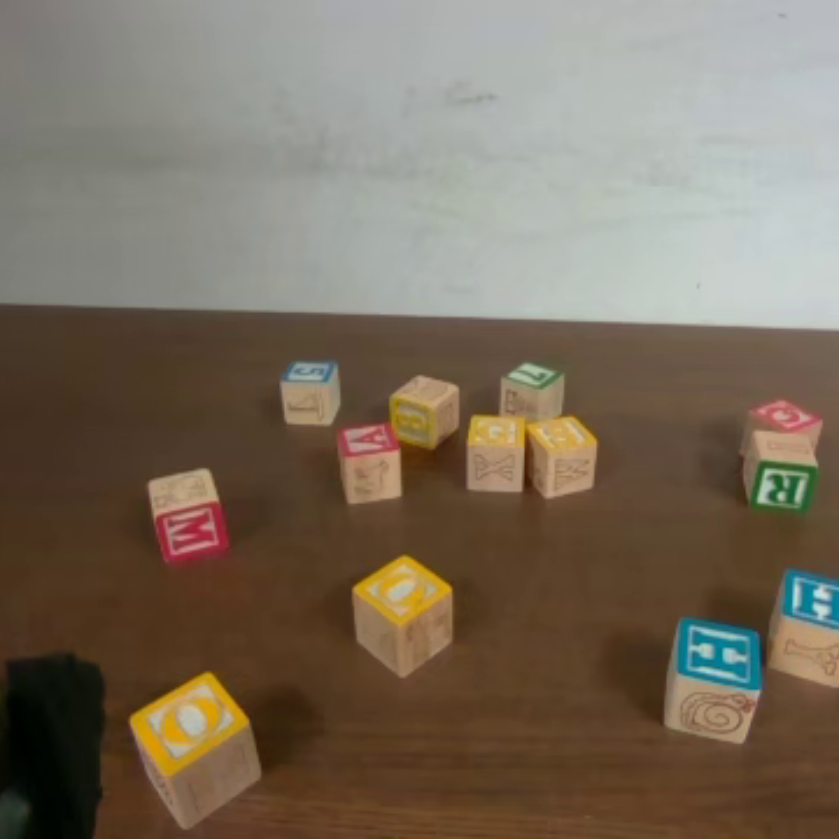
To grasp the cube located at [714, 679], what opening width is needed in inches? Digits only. 1.2
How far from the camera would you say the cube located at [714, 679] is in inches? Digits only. 10.6
